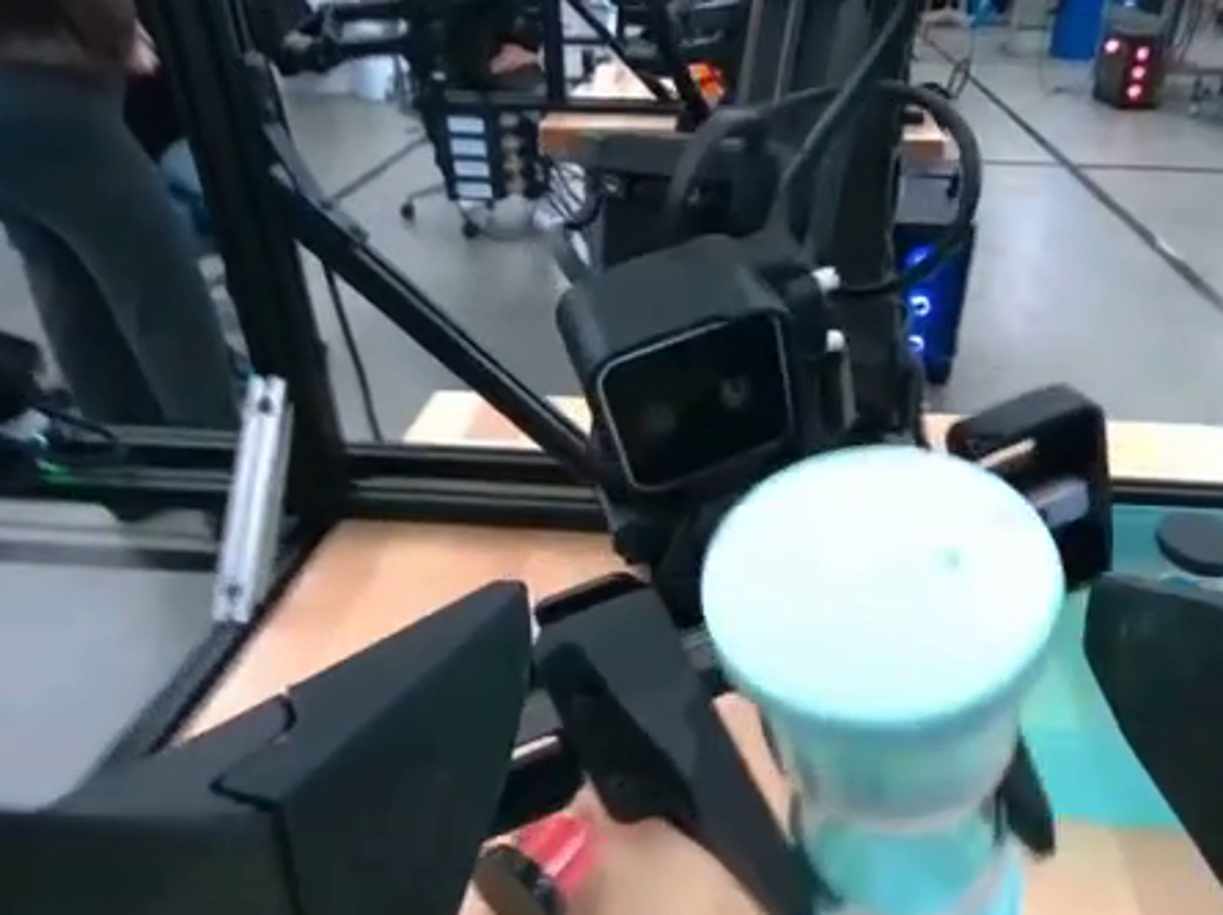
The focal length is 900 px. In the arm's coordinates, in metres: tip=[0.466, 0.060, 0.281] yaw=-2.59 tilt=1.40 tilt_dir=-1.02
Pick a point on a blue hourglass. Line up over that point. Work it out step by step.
Blue hourglass: pixel (883, 570)
Where the gripper would land: (821, 618)
Offset right in the picture ≈ 0.008 m
Offset up in the picture ≈ 0.006 m
Picture right, in the arm's axes = (cos(yaw), sin(yaw)) = (cos(-2.59), sin(-2.59)) = (-0.852, -0.524)
Picture up, in the arm's axes = (-sin(yaw), cos(yaw)) = (0.524, -0.852)
Move = offset right · picture right + offset up · picture up = 0.008 · (-0.852, -0.524) + 0.006 · (0.524, -0.852) = (-0.004, -0.009) m
Target = tip + move = (0.466, 0.060) + (-0.004, -0.009) = (0.462, 0.051) m
Distance to move = √((-0.004)² + (-0.009)²) = 0.010 m
Lined up before the move (within 0.02 m)? 0.010 < 0.02, so yes
